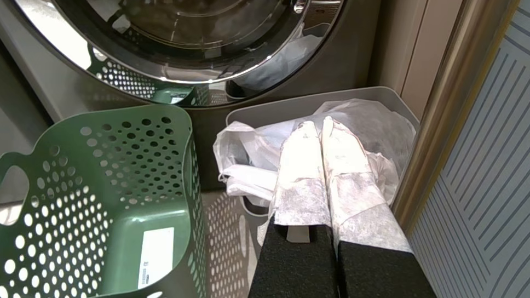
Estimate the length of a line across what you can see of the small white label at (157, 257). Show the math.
True size ≈ 7.3 cm
Edge pixels: (140, 256), (172, 259)
Size in the image = sqrt((172 - 140)^2 + (259 - 256)^2) = 32 px
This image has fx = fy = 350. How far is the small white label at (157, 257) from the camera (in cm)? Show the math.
Depth = focal length * true size / size in the image = 350 * 7.3 / 32 = 79.8 cm
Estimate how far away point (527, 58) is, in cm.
27.0
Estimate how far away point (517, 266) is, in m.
0.31
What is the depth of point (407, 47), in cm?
67.0
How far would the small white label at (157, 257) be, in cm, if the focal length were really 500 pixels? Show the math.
Depth = focal length * true size / size in the image = 500 * 7.3 / 32 = 114.1 cm
